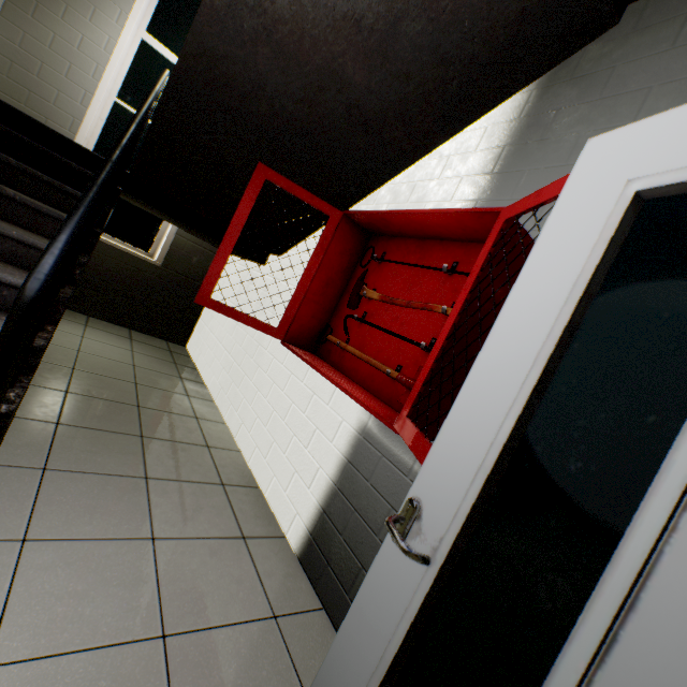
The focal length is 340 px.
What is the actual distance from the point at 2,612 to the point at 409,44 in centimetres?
299

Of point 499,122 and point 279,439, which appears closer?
point 499,122

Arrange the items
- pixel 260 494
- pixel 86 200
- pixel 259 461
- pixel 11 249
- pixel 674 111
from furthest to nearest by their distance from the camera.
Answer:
1. pixel 259 461
2. pixel 260 494
3. pixel 11 249
4. pixel 86 200
5. pixel 674 111

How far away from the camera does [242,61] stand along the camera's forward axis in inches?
79.0

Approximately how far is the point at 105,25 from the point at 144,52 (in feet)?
1.42

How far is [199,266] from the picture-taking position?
203 inches

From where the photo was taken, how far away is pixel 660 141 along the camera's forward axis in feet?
2.38

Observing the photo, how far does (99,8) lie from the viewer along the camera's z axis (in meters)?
3.83

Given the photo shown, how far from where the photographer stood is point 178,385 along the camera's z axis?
375cm

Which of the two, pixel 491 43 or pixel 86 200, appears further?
pixel 491 43

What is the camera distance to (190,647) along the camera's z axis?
1321mm

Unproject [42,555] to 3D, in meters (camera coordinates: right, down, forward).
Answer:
(-1.22, 0.86, 1.39)

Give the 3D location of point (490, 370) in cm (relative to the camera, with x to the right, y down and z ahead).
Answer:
(37, 7, 87)

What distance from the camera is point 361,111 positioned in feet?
7.19

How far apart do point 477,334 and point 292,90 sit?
187 cm

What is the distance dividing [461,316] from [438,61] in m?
1.50

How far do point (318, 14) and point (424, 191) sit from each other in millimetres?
1098

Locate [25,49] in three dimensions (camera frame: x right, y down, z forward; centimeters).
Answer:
(-337, -311, 364)

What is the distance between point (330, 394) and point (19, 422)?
1.88 meters

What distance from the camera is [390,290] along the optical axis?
223cm

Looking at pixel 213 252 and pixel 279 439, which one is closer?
pixel 279 439

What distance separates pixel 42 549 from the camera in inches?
55.7

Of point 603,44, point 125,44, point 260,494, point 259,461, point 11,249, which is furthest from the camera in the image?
point 125,44
